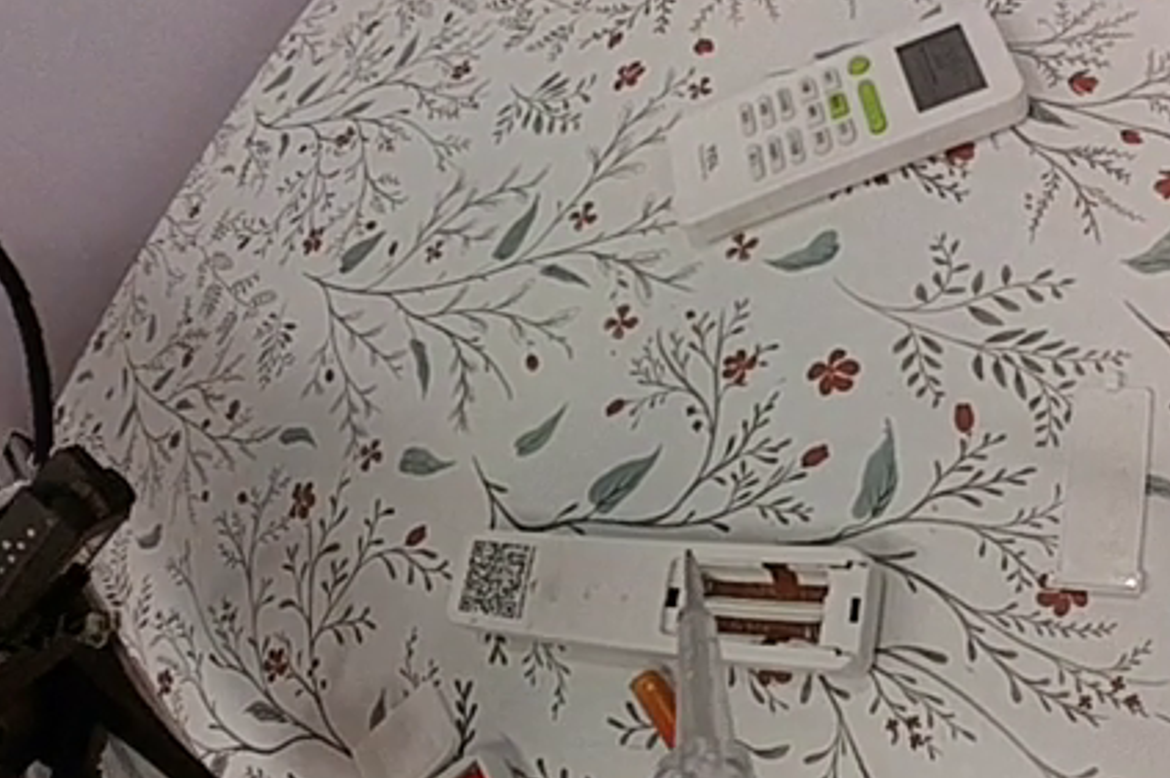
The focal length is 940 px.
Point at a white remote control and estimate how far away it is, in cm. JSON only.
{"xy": [898, 97], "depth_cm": 32.7}
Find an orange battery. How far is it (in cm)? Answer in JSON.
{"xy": [647, 682], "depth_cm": 28.1}
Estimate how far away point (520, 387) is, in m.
0.37
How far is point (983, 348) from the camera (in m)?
0.29
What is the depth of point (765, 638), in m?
0.27
